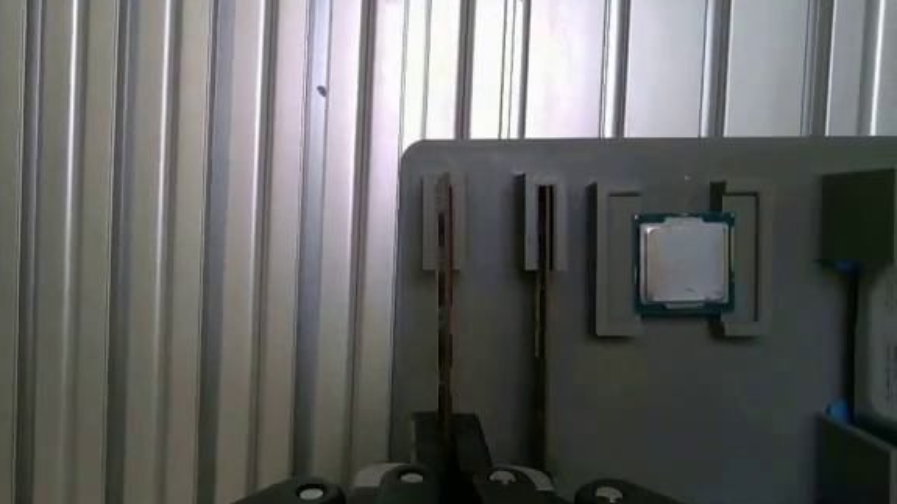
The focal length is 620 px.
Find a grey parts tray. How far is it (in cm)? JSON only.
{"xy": [698, 406], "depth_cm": 23.8}
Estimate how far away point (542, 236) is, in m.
0.216
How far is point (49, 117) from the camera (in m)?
0.255
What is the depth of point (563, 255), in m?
0.216
